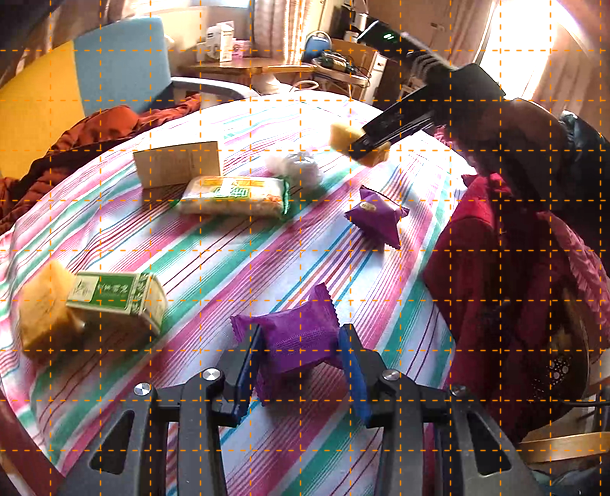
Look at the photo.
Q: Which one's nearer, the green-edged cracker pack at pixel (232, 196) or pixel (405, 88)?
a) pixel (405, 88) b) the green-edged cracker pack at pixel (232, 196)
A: b) the green-edged cracker pack at pixel (232, 196)
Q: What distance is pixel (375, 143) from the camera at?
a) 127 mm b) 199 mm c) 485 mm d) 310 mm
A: b) 199 mm
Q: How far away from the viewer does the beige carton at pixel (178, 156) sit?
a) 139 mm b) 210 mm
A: b) 210 mm
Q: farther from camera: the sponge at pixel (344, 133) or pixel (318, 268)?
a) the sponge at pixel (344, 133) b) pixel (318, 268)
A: a) the sponge at pixel (344, 133)
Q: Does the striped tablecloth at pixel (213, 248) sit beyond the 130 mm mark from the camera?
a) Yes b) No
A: a) Yes
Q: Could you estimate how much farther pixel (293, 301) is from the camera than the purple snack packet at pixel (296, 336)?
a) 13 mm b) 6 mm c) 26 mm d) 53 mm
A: d) 53 mm
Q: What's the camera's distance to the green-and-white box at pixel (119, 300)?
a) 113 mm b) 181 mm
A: a) 113 mm
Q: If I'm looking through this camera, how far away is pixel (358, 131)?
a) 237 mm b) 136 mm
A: a) 237 mm
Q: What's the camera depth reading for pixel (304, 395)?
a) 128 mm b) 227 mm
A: a) 128 mm
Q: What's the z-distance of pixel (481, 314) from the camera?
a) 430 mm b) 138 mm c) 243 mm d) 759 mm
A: b) 138 mm
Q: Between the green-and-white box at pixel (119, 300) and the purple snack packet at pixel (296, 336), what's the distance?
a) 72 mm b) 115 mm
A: b) 115 mm
